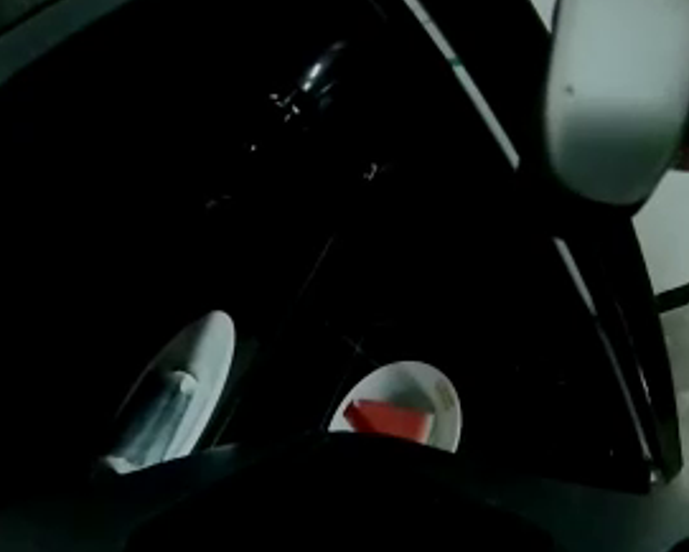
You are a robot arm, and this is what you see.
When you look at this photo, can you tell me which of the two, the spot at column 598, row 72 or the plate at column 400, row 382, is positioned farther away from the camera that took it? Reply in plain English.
The plate at column 400, row 382, I'd say.
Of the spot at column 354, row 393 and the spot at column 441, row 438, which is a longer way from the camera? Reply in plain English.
I think the spot at column 354, row 393.
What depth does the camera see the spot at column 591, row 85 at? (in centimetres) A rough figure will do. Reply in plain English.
5 cm from the camera.
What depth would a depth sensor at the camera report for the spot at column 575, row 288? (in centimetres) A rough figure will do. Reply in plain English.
It's about 33 cm away.
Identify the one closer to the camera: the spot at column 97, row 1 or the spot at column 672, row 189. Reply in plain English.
I'd say the spot at column 97, row 1.
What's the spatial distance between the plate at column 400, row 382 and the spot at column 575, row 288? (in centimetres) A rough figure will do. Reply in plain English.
Somewhere around 19 cm.
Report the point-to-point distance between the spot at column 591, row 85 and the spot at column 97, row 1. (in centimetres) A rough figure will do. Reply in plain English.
They're about 13 cm apart.
